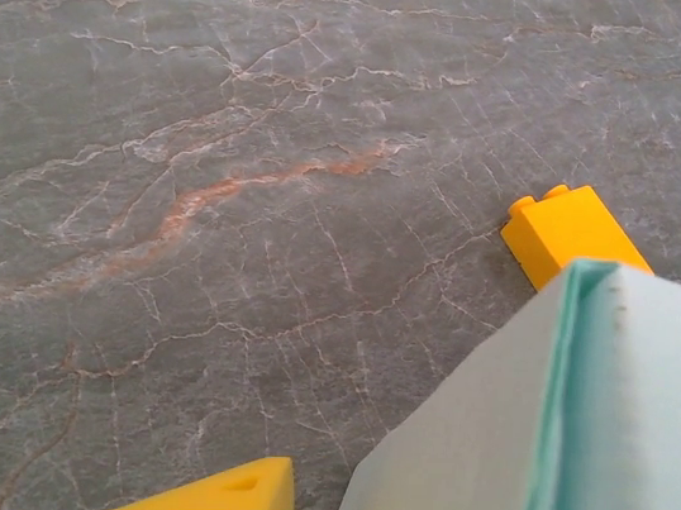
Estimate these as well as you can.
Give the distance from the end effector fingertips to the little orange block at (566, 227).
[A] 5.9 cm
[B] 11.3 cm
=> B
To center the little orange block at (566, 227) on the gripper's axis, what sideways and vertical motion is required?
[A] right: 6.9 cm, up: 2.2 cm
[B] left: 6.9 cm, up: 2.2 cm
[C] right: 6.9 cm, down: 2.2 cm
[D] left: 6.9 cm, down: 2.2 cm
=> A
